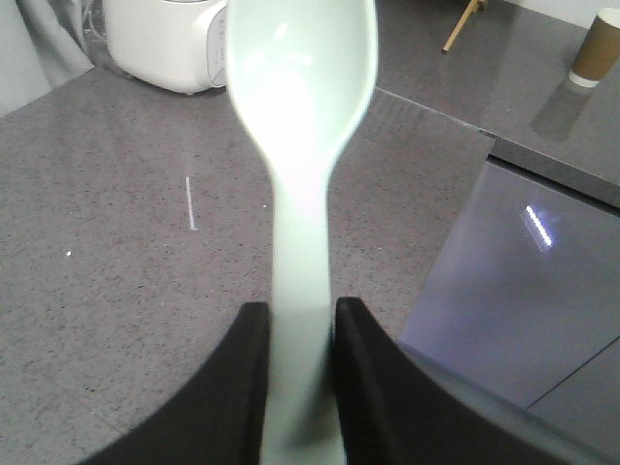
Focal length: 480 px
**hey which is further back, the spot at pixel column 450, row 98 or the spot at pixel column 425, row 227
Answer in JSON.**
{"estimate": "spot at pixel column 450, row 98"}

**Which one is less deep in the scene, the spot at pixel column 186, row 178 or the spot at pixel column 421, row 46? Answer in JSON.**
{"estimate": "spot at pixel column 186, row 178"}

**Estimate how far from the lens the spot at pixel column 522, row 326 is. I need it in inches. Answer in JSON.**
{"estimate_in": 42.3}

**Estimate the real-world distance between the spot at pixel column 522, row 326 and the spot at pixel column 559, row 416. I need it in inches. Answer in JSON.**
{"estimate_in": 12.0}

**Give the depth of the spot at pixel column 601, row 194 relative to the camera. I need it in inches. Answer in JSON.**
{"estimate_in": 31.4}

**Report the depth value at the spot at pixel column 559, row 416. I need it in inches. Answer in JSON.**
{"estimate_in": 46.8}

